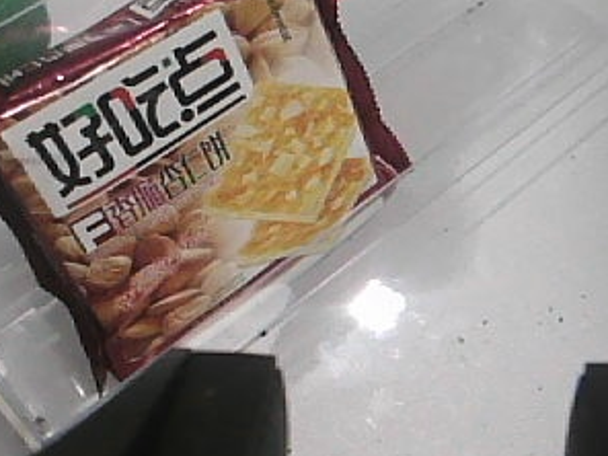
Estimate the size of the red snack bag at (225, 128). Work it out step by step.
True size ~ 13.7 cm
Endpoints: (25, 250), (352, 52)
Apparent size = sqrt((352 - 25)**2 + (250 - 52)**2) = 382 px
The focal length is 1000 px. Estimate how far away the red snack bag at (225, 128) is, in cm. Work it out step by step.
Depth = focal length * true size / apparent size = 1000 * 13.7 / 382 = 35.9 cm
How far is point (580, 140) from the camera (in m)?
0.456
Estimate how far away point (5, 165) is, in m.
0.310
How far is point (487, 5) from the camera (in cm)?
51.2
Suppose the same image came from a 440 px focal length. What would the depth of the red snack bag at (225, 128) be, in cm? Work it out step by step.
Depth = focal length * true size / apparent size = 440 * 13.7 / 382 = 15.8 cm
